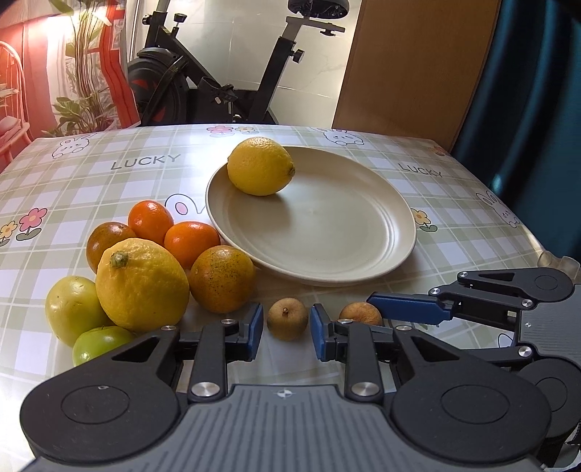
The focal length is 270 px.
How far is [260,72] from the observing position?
107.2 cm

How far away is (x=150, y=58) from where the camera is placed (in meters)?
0.82

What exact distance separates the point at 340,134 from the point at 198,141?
0.24 m

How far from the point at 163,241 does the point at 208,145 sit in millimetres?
202

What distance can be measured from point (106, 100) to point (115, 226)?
40.03 inches

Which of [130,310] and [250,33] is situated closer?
[130,310]

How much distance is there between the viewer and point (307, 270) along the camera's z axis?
0.20 m

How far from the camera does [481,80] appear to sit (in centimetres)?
40.9

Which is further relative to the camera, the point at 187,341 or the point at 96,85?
the point at 96,85

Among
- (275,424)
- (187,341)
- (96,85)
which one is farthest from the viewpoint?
(96,85)

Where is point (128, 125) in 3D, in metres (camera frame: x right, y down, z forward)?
(-0.666, -0.507, 0.921)

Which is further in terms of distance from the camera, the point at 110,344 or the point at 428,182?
the point at 428,182

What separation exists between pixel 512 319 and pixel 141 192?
323 mm

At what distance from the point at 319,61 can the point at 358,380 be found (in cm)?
124.0

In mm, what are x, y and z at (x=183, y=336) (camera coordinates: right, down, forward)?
(-39, 34, 94)

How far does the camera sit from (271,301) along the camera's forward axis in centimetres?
18.5

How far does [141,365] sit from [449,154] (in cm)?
62.9

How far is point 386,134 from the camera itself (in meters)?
0.59

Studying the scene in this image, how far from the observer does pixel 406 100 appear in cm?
51.9

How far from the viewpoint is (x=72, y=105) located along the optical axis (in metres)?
0.64

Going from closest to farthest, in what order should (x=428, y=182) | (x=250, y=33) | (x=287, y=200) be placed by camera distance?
(x=287, y=200) < (x=428, y=182) < (x=250, y=33)

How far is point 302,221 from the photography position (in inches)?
9.69

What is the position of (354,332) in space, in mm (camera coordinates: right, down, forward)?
(25, 31, 92)
